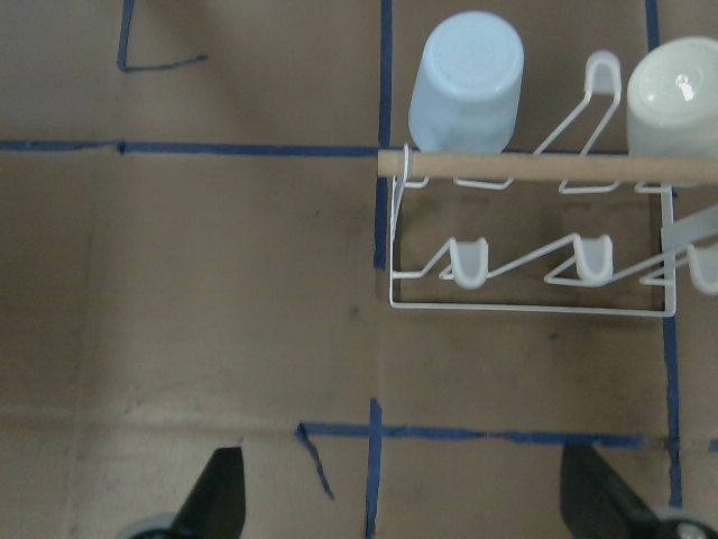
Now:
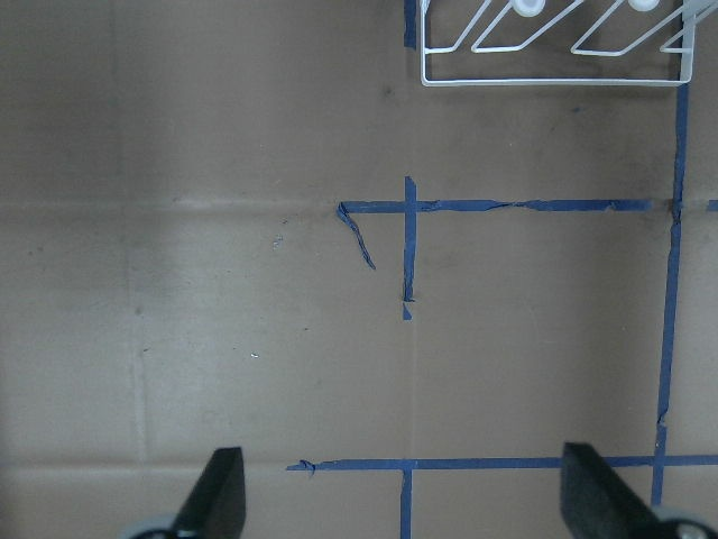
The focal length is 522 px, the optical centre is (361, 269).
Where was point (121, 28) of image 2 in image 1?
[99, 239]
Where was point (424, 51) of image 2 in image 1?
[392, 275]
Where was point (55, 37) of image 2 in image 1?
[35, 244]
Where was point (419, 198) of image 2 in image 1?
[384, 422]
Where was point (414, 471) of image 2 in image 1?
out of view
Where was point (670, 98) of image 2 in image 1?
[655, 329]
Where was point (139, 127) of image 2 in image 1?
[102, 334]
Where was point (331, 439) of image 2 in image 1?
out of view
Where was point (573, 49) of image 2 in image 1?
[547, 279]
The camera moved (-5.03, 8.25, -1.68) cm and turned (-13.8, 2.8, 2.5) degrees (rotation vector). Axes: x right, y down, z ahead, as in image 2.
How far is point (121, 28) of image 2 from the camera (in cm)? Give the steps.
In image 1: (99, 239)
Lens distortion: small
Without the rotation = (99, 239) rotated by (13.8, -2.8, -2.5) degrees = (50, 119)
Disparity in y = 119 - 28 = 91 px
Pixels from centre = 119 - 269 = -150 px
Depth = (focal length * move down - pixels from centre * move ahead) / disparity = (522 * 8.25 - (-150) * (-1.68)) / 91 = (4306.5 - 252) / 91 = 4054.5 / 91 = 44.6 cm
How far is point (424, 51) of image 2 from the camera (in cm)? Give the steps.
In image 1: (392, 275)
Lens distortion: small
Without the rotation = (392, 275) rotated by (13.8, -2.8, -2.5) degrees = (364, 146)
Disparity in y = 146 - 51 = 95 px
Pixels from centre = 146 - 269 = -123 px
Depth = (focal length * move down - pixels from centre * move ahead) / disparity = (522 * 8.25 - (-123) * (-1.68)) / 95 = (4306.5 - 206.64) / 95 = 4099.86 / 95 = 43.2 cm
